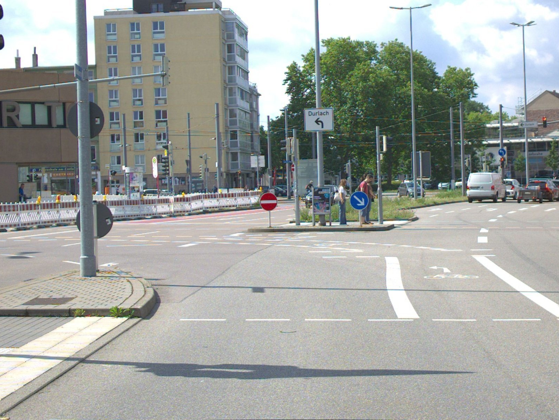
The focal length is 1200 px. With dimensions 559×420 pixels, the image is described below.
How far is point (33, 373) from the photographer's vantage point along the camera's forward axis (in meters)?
9.83

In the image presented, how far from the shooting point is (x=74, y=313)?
13.7 m

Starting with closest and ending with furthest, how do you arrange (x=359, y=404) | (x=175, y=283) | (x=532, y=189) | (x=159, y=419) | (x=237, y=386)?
(x=159, y=419), (x=359, y=404), (x=237, y=386), (x=175, y=283), (x=532, y=189)

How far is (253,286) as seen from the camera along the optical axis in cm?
1830

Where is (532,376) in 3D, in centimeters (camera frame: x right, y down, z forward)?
(202, 132, 954)

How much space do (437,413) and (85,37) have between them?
39.5 ft

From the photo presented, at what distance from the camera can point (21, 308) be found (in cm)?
1402

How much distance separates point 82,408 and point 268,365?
2.39m

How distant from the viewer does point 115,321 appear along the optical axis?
44.2 ft

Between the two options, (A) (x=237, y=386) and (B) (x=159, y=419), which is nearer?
(B) (x=159, y=419)

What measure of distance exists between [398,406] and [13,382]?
10.0 feet

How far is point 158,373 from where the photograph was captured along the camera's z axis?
9923 mm

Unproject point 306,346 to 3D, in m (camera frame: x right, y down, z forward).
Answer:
(0.27, 1.31, 11.61)

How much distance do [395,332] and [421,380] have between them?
3162 mm

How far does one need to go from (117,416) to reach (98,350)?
3.07 m

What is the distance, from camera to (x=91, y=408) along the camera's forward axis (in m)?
8.33

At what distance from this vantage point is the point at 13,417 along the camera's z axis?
8.00 metres

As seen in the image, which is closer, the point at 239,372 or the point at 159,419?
the point at 159,419

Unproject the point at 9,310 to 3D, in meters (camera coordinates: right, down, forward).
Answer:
(-3.11, 1.14, 13.85)

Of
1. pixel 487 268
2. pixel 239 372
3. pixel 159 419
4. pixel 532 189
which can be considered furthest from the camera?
pixel 532 189

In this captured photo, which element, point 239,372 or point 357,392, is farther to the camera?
point 239,372

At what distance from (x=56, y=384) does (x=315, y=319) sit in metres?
5.09

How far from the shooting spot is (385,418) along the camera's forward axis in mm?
7958
